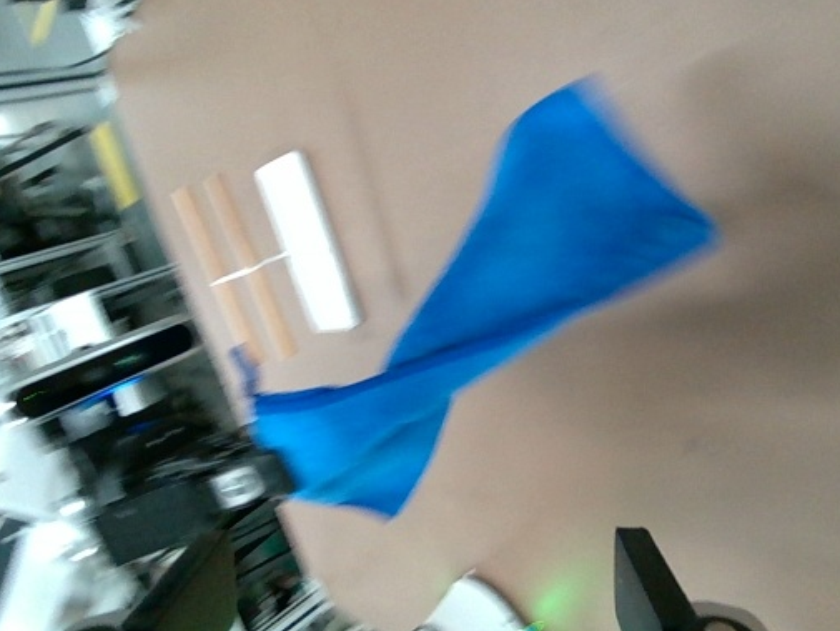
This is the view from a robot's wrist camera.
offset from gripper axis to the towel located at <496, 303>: right: 0.029m; up: 0.038m
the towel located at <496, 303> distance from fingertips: 0.205m
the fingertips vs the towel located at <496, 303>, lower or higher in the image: lower
